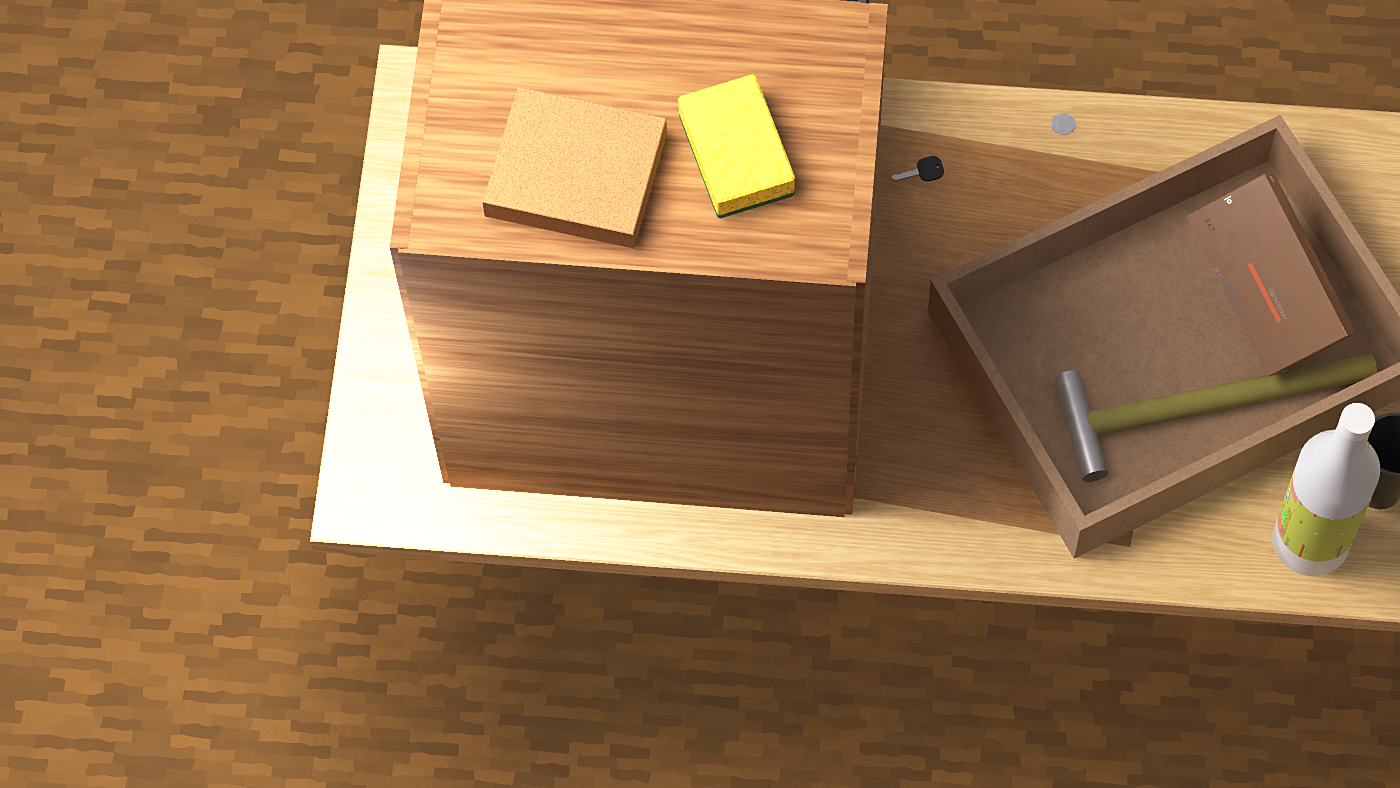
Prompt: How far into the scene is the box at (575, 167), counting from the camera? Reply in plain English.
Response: Relative to the camera, the box at (575, 167) sits at a depth of 9.8 feet.

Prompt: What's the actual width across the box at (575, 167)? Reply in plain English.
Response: The box at (575, 167) is roughly 0.4 feet across.

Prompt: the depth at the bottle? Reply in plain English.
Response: The bottle lies at roughly 10.6 feet from the camera.

